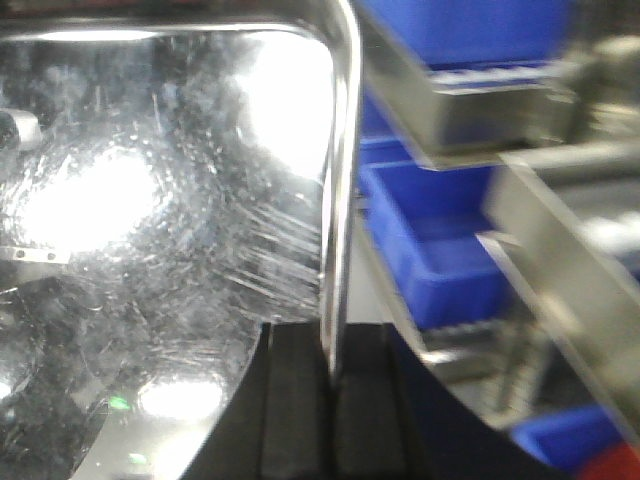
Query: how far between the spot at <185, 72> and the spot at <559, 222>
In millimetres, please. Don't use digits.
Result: Three hundred seventeen millimetres
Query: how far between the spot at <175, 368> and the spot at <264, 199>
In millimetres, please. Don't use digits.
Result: Sixty-one millimetres
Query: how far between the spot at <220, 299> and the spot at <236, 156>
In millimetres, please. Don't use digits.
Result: Forty-five millimetres
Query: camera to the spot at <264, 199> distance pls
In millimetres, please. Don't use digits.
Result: One hundred fifty-five millimetres
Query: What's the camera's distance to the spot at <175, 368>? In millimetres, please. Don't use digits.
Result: One hundred fifty-seven millimetres
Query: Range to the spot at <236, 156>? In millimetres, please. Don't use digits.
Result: One hundred fifty-three millimetres
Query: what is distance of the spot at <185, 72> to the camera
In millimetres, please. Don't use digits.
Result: One hundred fifty-nine millimetres
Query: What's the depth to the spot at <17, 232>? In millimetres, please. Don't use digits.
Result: One hundred sixty-five millimetres
